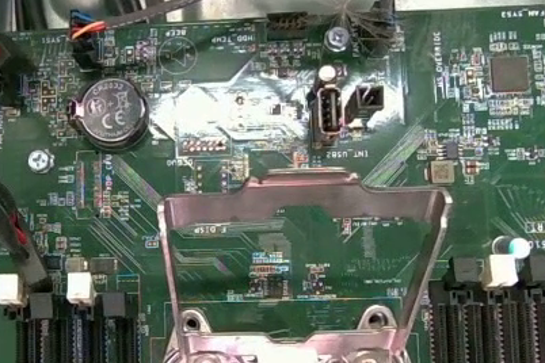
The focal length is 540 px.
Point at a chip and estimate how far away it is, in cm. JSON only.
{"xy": [507, 71], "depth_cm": 16.3}
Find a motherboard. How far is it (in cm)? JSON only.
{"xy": [490, 106], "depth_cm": 16.4}
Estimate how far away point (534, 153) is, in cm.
16.4
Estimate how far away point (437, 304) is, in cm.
16.2
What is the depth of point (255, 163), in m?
0.16
